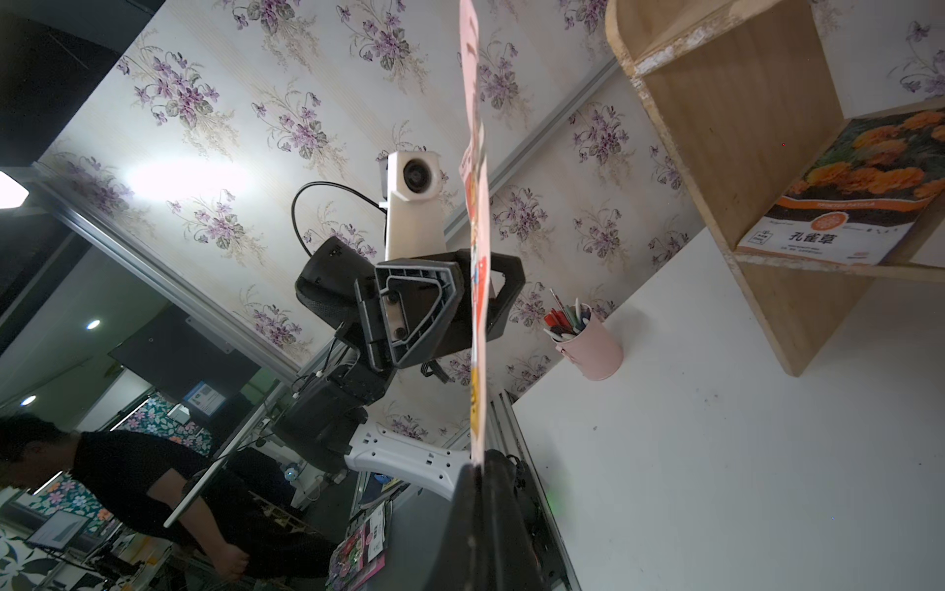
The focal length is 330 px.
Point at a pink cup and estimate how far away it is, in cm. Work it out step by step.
Pixel: (592, 349)
Edge pixels: (576, 366), (610, 334)
Size in the image = √((610 − 576)² + (366 − 334)²) = 47 px
True size ≈ 8.4 cm
Depth = focal length × true size ÷ size in the image = 330 × 8.4 ÷ 47 = 59.0 cm
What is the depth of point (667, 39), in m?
0.252
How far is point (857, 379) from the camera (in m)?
0.386
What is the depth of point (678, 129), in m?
0.306
